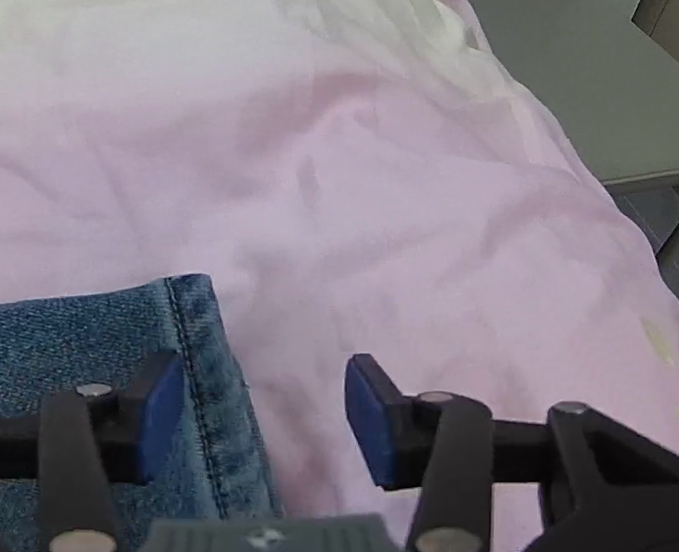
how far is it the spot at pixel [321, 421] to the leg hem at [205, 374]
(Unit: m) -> 0.049 m.
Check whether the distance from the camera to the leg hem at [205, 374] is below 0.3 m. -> Yes.
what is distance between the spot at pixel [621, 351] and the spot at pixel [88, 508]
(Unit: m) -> 0.204 m.
